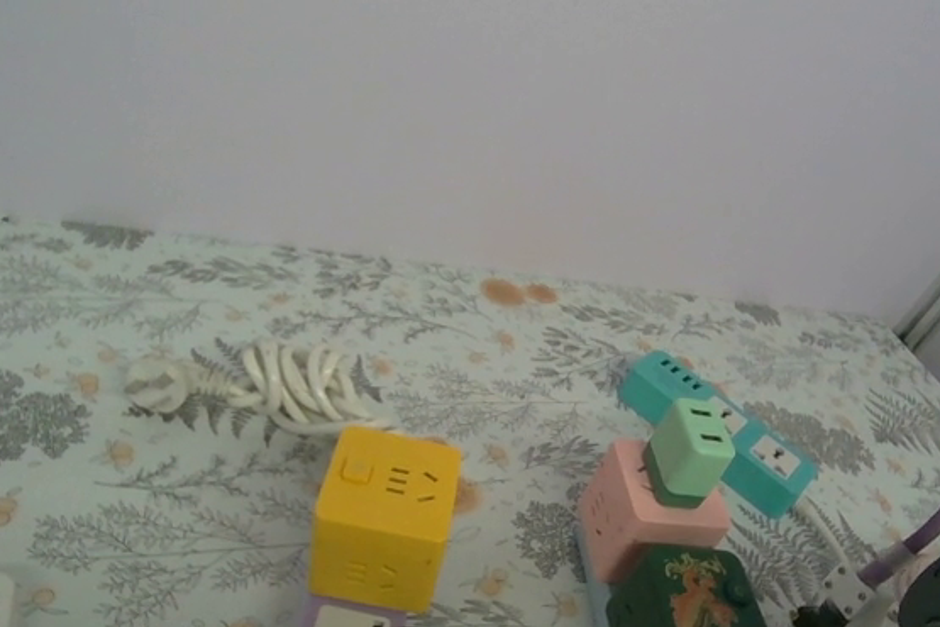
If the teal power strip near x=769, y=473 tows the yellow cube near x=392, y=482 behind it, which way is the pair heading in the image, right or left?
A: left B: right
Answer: B
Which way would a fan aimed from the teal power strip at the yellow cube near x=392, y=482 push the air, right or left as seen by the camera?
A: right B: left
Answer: B
